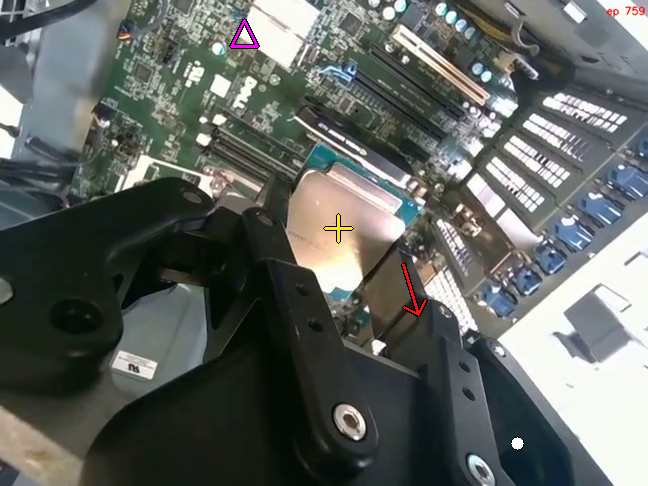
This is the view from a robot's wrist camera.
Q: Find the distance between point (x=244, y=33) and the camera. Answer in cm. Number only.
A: 28
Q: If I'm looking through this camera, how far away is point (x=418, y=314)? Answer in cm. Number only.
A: 12
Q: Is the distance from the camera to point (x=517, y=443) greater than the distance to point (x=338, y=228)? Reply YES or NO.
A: NO
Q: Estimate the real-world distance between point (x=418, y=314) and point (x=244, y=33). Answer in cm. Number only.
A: 25
